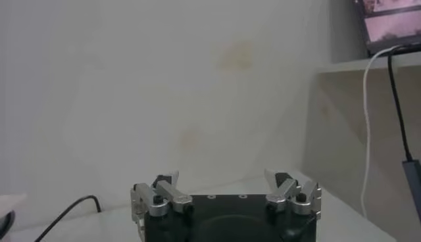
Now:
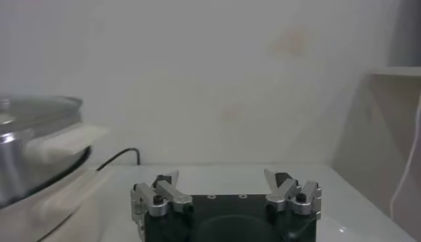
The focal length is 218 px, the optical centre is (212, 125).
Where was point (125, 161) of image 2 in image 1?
[83, 212]
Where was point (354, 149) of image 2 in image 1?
[320, 149]
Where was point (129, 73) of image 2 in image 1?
[69, 115]
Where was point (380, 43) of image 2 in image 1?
[320, 44]
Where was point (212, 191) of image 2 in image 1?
hidden
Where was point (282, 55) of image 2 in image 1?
[230, 69]
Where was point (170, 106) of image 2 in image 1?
[123, 142]
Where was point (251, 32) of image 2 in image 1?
[194, 51]
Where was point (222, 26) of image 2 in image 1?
[163, 50]
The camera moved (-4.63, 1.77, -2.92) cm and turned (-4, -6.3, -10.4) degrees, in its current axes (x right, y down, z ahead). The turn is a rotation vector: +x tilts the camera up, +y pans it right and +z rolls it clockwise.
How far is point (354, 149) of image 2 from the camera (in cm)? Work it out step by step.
Match in image 1: (320, 149)
Lens distortion: small
Without the rotation = (320, 149) rotated by (4, 6.3, 10.4) degrees = (345, 157)
Disparity in x = 345 − 354 = -9 px, too small to triangulate
Estimated depth ≈ 59.8 cm
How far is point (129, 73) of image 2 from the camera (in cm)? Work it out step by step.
Match in image 1: (69, 115)
Lens distortion: small
Without the rotation = (69, 115) rotated by (4, 6.3, 10.4) degrees = (105, 79)
Disparity in x = 105 − 129 = -24 px
Pixels from centre = 105 − 212 = -107 px
Depth = (focal length × move right − pixels from centre × move ahead) ÷ disparity = (218 × (-4.63) − (-107) × (-2.92)) ÷ (-24) = (-1009.34 − 312.44) ÷ (-24) = -1321.78 ÷ (-24) = 55.1 cm
